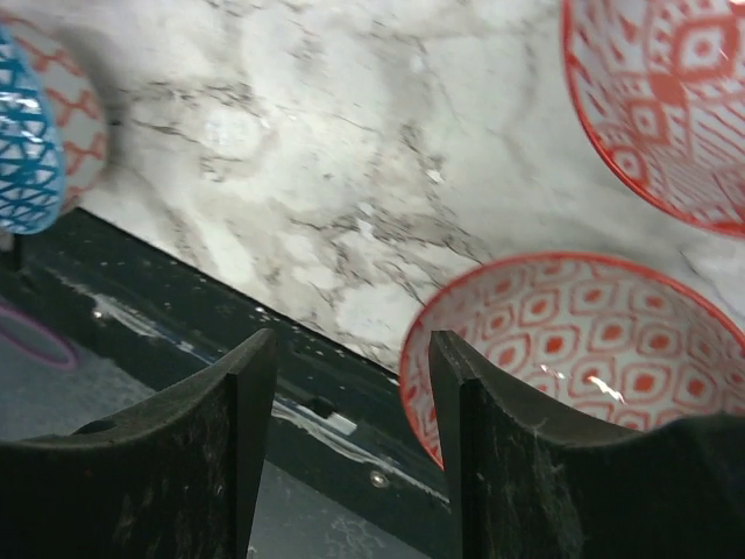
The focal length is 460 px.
1. If the robot was trying to centre the red-diamond-patterned bowl near <598, 331>, did its aim overshoot to the right?
No
2. Tapping the blue bowl near <21, 92> on its right edge sends it which way, toward the centre or away from the centre of the image?
Away from the centre
